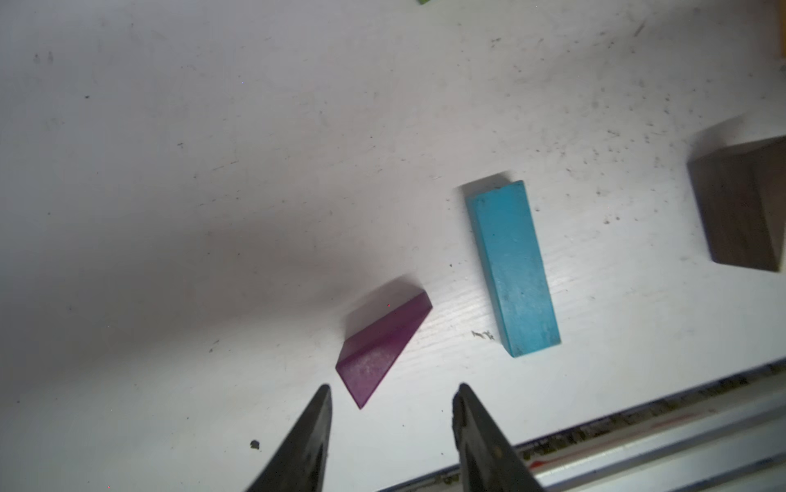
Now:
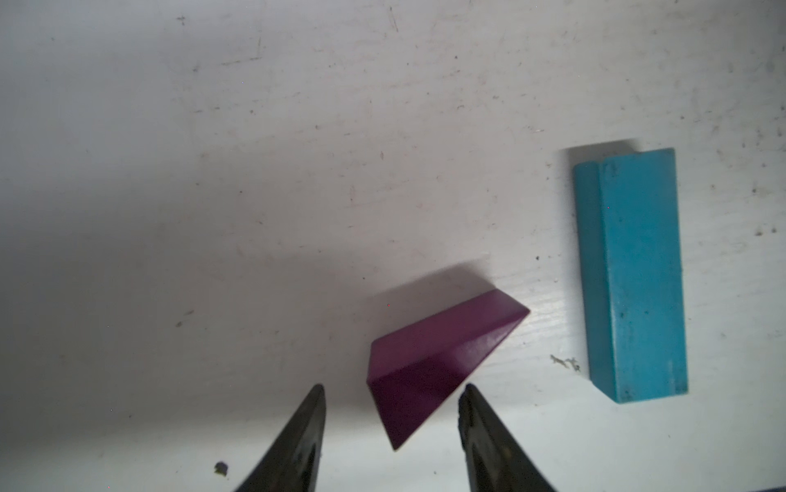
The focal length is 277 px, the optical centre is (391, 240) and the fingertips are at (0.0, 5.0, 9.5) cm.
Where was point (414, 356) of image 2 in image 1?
[365, 346]
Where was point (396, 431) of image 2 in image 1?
[359, 396]
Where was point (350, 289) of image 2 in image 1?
[323, 307]
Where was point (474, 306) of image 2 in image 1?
[408, 306]
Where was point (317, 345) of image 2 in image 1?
[307, 350]
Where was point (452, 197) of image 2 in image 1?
[384, 233]
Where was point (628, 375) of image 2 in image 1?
[517, 337]
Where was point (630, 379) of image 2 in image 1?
[518, 340]
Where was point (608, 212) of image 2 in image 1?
[484, 231]
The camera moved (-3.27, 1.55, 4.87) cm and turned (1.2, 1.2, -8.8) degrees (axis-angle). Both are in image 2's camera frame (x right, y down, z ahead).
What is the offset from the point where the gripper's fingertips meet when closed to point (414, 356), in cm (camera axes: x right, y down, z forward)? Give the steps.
In image 1: (365, 346)
Lens distortion: small
With the camera's turn undone = (365, 346) rotated by (-1.2, -1.2, 8.8) degrees = (342, 347)
Shift in x = 342 − 414 = -72 px
Pixels from centre = 342 − 391 = -49 px
Depth = (focal length × move right − pixels from centre × move ahead) ÷ shift = (277 × (-3.27) − (-49) × 4.87) ÷ (-72) = (-905.79 − (-238.63)) ÷ (-72) = -667.16 ÷ (-72) = 9.3 cm
Right of the camera ≈ 0.8 cm
Down from the camera ≈ 3.6 cm
From the fingertips = (right, down, depth) − fingertips = (0.8, 3.6, 9.3) − (0.0, 5.0, 9.5) = (0.8, -1.4, -0.2) cm
Between the fingers? maybe
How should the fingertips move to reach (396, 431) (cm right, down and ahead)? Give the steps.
In image 1: (359, 396)
Lens distortion: small
With the camera's turn undone = (359, 396) rotated by (-1.2, -1.2, 8.8) degrees = (328, 397)
Shift in x = 328 − 396 = -68 px
Pixels from centre = 328 − 391 = -63 px
Depth = (focal length × move right − pixels from centre × move ahead) ÷ shift = (277 × (-3.27) − (-63) × 4.87) ÷ (-68) = (-905.79 − (-306.81)) ÷ (-68) = -598.98 ÷ (-68) = 8.8 cm
Right of the camera ≈ 0.2 cm
Down from the camera ≈ 5.7 cm
From the fingertips = (right, down, depth) − fingertips = (0.2, 5.7, 8.8) − (0.0, 5.0, 9.5) = (0.2, 0.7, -0.7) cm
Between the fingers? yes
